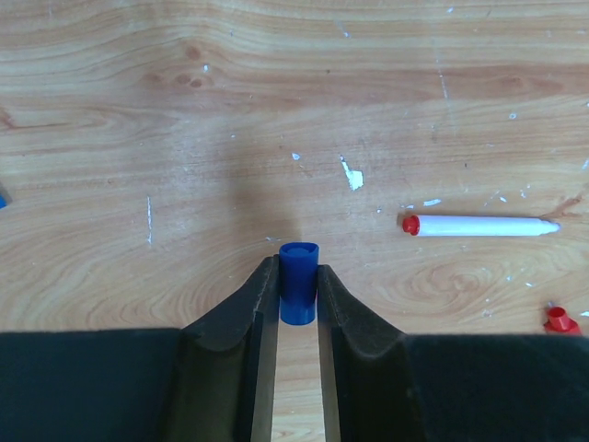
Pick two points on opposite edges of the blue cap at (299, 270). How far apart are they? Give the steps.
Real size ~ 3.2 cm
Edge pixels: (299, 242), (299, 324)
Size in the image = 324 - 242 = 82 px
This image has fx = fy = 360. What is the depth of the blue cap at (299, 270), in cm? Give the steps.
Distance from the camera = focal length * real size / size in the image = 360 * 3.2 / 82 = 14.0 cm
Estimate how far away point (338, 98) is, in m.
0.155
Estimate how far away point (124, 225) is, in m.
0.158
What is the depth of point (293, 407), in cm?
19.9
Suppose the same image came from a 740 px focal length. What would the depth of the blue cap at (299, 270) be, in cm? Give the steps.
Distance from the camera = focal length * real size / size in the image = 740 * 3.2 / 82 = 28.9 cm
